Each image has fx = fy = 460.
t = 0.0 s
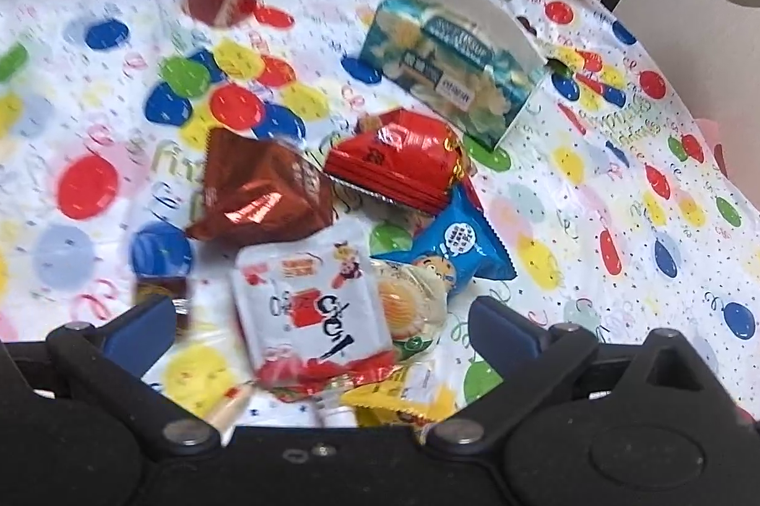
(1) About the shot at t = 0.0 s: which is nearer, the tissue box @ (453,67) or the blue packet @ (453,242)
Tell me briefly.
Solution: It looks like the blue packet is nearer.
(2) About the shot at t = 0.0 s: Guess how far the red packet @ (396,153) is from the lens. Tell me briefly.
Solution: It's 28.6 cm away.
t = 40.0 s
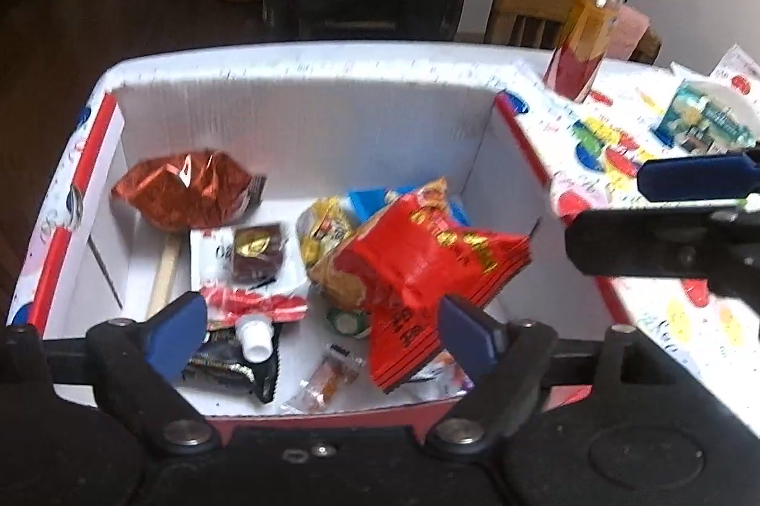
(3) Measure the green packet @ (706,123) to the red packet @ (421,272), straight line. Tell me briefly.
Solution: I'd say 53.4 cm.
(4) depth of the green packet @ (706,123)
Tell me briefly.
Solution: That's 45.2 cm.
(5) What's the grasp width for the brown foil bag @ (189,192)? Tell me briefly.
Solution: Just about 5.1 cm.
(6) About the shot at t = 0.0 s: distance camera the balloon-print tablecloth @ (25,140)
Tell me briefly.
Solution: About 27.3 cm.
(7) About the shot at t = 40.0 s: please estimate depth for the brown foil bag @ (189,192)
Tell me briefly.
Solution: It's 28.4 cm away.
